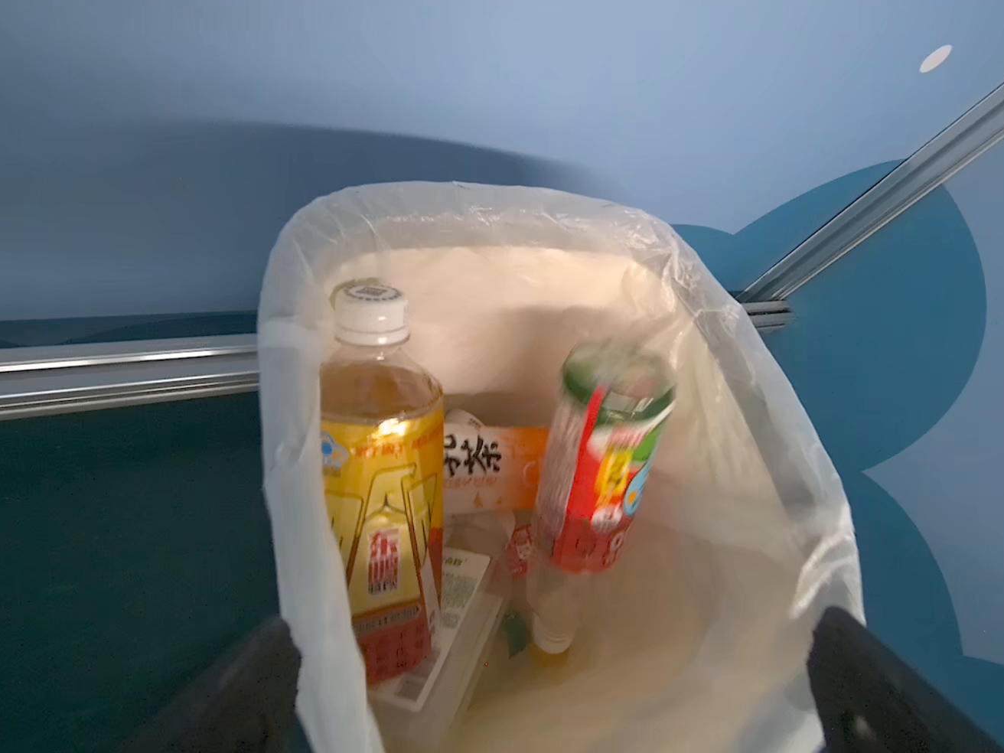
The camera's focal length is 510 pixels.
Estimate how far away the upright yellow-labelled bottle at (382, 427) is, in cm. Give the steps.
True size ≈ 17.0 cm
Opposite edges: (382, 281), (382, 682)
Size in pixels = 682 - 281 = 401 px
Distance from the camera = focal length * true size / size in pixels = 510 * 17.0 / 401 = 21.6 cm
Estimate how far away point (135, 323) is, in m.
0.339
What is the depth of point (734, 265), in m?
0.640
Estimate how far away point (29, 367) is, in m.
0.298
